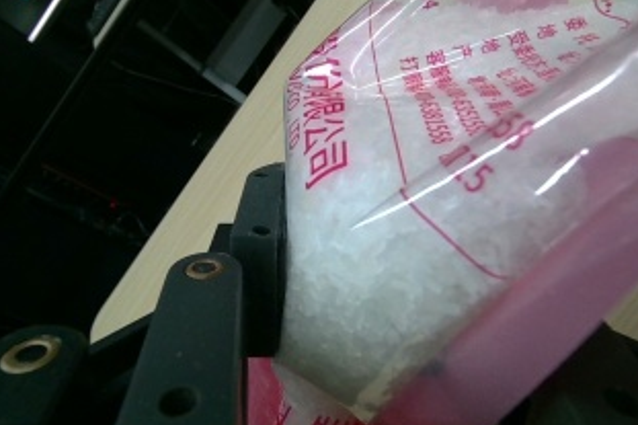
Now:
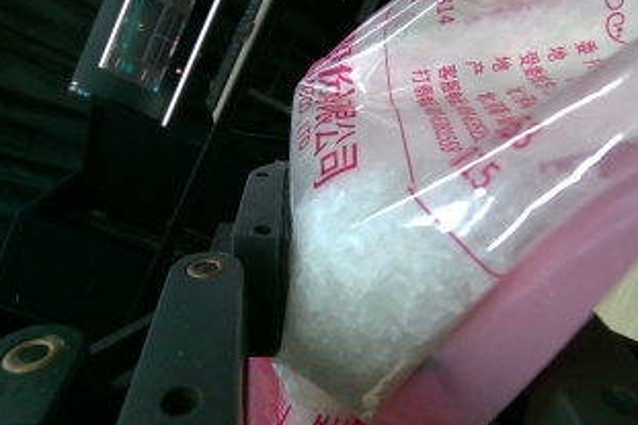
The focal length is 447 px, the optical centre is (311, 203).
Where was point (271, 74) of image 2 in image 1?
[168, 12]
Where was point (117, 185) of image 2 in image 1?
out of view
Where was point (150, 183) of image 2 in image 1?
[4, 107]
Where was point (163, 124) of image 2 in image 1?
[29, 39]
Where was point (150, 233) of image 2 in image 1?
out of view
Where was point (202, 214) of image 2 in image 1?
[66, 153]
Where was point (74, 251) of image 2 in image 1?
out of view
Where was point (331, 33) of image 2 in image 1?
out of view
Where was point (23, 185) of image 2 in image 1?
out of view
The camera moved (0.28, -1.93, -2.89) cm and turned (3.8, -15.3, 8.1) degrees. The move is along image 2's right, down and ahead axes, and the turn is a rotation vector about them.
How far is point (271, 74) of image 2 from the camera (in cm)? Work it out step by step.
Same point in image 1: (168, 12)
Lens distortion: small
Without the rotation = (168, 12) rotated by (-3.8, 15.3, -8.1) degrees = (272, 67)
Parallax in y = 67 − 74 = -7 px, too small to triangulate
Estimated depth ≈ 170.4 cm
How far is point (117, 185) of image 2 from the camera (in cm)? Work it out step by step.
Same point in image 1: out of view, so can't triangulate
Estimated depth ≈ 172.5 cm
